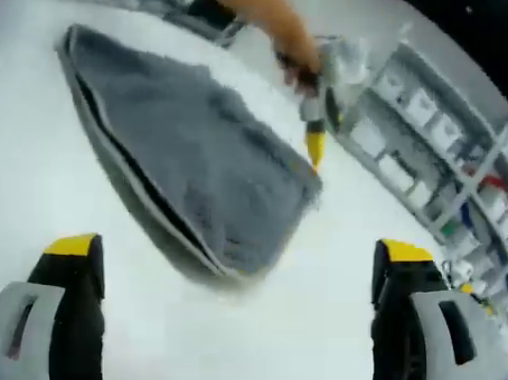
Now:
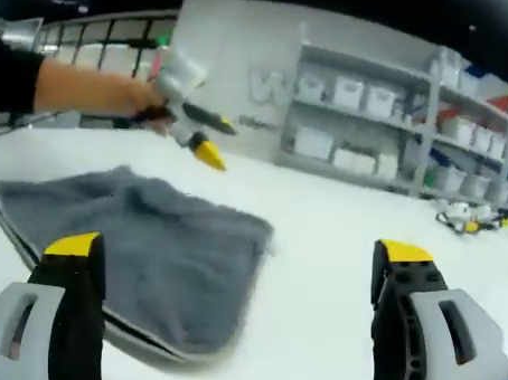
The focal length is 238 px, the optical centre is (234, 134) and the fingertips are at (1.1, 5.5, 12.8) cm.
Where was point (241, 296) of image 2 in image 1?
[282, 230]
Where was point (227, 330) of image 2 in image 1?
[262, 258]
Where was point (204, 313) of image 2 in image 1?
[248, 232]
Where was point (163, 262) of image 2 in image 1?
[223, 166]
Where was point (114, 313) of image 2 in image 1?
[161, 195]
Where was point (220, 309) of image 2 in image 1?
[263, 233]
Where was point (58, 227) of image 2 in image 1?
[127, 89]
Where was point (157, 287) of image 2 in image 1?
[212, 186]
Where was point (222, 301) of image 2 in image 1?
[266, 226]
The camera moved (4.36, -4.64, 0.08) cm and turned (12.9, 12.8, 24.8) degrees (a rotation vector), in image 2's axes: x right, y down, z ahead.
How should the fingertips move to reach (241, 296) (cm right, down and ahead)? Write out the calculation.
Match in image 1: (282, 230)
Lens distortion: too large to triangulate
Depth ≈ 21.0 cm
Right of the camera ≈ 0.7 cm
Down from the camera ≈ 17.3 cm
Offset = (right, down, depth) - fingertips = (0.7, 17.3, 21.0) - (1.1, 5.5, 12.8) = (-0.4, 11.8, 8.2) cm
Between the fingers? no
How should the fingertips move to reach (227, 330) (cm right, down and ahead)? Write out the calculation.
Match in image 1: (262, 258)
Lens distortion: too large to triangulate
Depth ≈ 15.8 cm
Right of the camera ≈ -0.6 cm
Down from the camera ≈ 17.5 cm
Offset = (right, down, depth) - fingertips = (-0.6, 17.5, 15.8) - (1.1, 5.5, 12.8) = (-1.7, 12.0, 3.0) cm
Between the fingers? no
